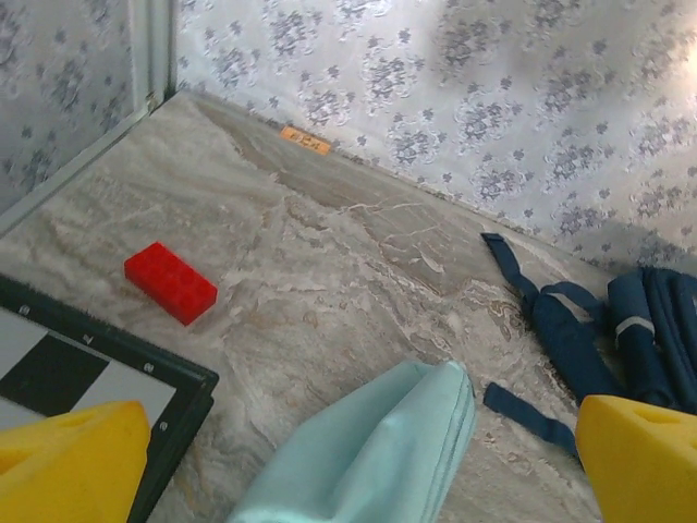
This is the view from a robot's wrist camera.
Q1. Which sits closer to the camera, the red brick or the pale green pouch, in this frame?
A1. The pale green pouch, it seems.

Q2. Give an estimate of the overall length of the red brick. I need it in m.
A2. My estimate is 0.068 m.

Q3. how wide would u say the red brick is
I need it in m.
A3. It's about 0.036 m across.

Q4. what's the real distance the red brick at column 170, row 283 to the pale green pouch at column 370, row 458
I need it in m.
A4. Estimated: 0.188 m.

